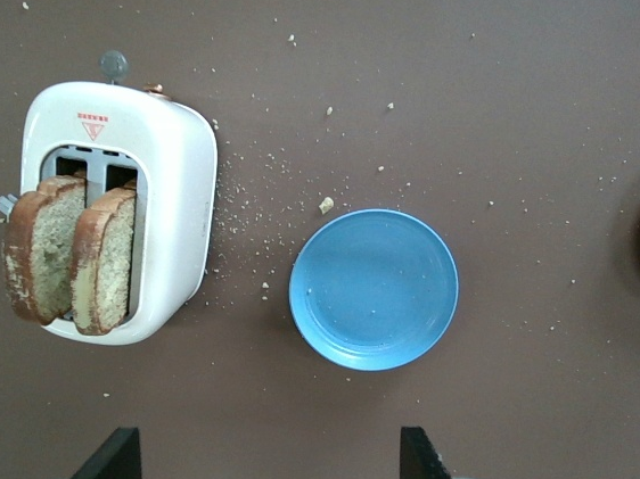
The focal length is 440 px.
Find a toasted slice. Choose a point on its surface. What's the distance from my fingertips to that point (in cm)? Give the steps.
Where the fingertips would meet: at (272, 436), depth ≈ 16.4 cm
Toasted slice: at (39, 231), depth ≈ 30.9 cm
Forward = object depth − fingertip depth = 30.9 − 16.4 = 14.5 cm
Right of the fingertips ≈ -17.3 cm
Down from the fingertips ≈ -8.9 cm
Distance = √(forward² + right² + down²) = √(14.5² + (-17.3)² + (-8.9)²) = 24.3 cm
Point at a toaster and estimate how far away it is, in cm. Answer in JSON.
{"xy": [115, 131], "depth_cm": 34.4}
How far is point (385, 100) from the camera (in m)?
0.488
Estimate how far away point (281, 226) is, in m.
0.522
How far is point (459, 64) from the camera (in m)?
0.478
